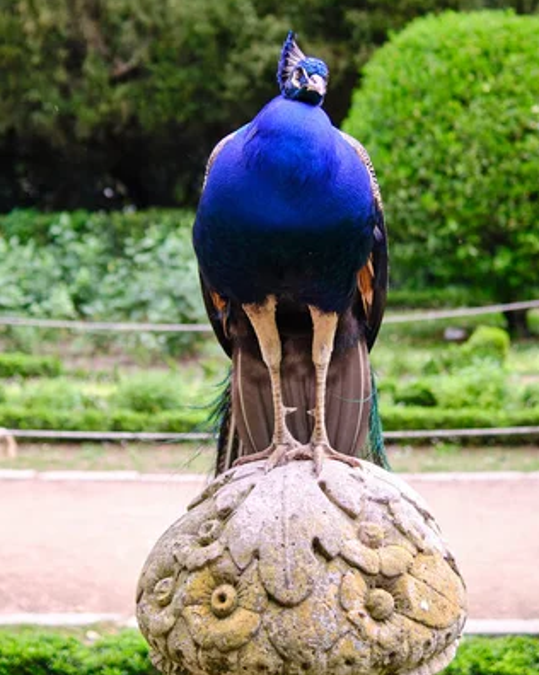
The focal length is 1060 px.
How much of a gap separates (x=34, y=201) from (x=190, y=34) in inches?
178

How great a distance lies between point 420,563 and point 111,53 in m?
13.6

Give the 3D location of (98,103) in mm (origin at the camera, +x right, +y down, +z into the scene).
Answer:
(-2335, -3197, 14361)

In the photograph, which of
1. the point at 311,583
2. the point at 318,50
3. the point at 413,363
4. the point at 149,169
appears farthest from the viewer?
the point at 149,169

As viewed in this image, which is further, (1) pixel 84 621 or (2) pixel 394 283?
(2) pixel 394 283

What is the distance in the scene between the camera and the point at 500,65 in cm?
1061

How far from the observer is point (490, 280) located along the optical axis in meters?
11.3

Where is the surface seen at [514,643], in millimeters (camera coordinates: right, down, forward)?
(936, 1170, 4060)

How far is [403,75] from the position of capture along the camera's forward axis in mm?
10931

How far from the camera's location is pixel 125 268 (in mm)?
11221

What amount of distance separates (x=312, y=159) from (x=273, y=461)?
691 millimetres

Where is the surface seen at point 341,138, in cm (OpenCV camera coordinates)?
(16, -43, 226)

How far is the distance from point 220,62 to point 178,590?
13.0m

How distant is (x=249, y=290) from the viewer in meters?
2.32

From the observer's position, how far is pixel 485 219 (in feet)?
35.0

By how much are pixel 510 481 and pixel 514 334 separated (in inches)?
205

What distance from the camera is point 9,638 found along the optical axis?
4.17 metres

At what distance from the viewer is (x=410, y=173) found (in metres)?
10.8

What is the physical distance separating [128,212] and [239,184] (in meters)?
12.6

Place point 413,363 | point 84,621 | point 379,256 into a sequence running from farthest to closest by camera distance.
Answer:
point 413,363 → point 84,621 → point 379,256

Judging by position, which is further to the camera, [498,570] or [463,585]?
[498,570]

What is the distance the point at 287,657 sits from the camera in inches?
77.8

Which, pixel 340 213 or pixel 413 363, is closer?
pixel 340 213
